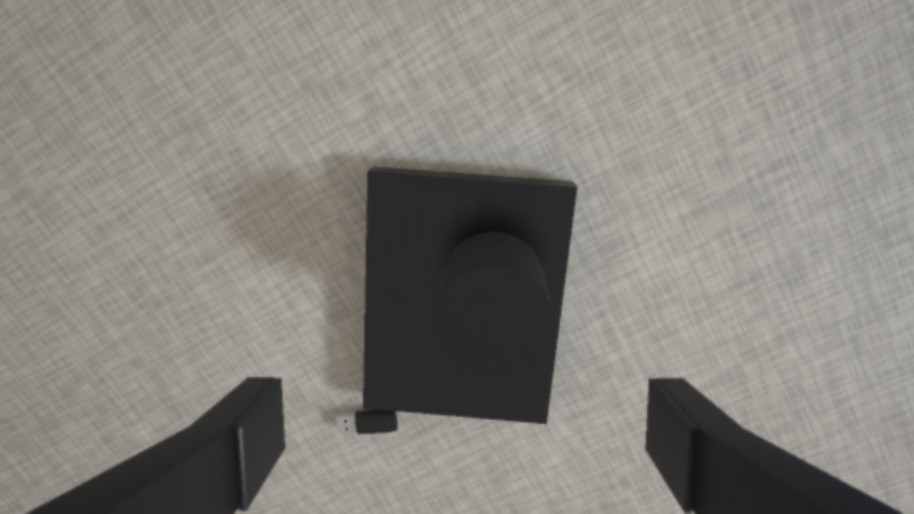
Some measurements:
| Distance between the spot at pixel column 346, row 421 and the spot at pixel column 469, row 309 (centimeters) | 14.7 cm |
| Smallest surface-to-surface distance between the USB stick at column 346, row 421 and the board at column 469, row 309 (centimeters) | 0.7 cm |
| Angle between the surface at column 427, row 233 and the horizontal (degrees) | 0° |
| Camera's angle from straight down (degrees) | 18° |
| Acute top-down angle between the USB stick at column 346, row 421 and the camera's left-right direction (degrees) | 5° |
